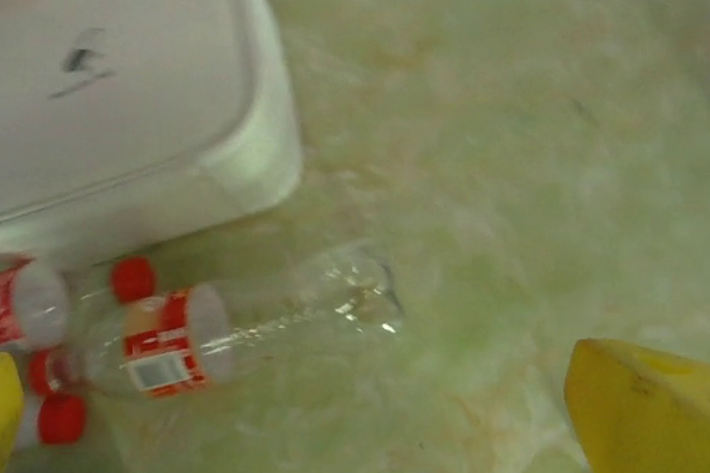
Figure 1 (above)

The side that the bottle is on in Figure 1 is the left.
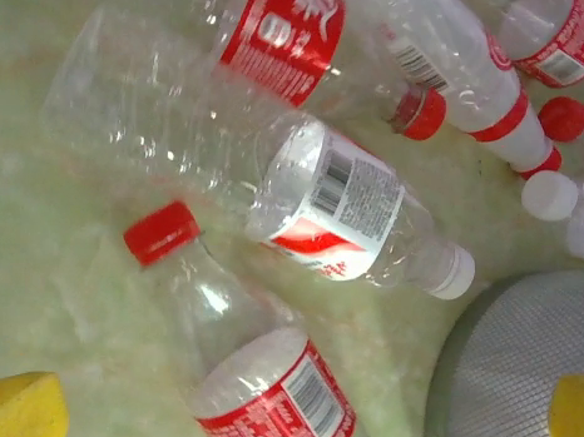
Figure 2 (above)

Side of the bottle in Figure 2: left.
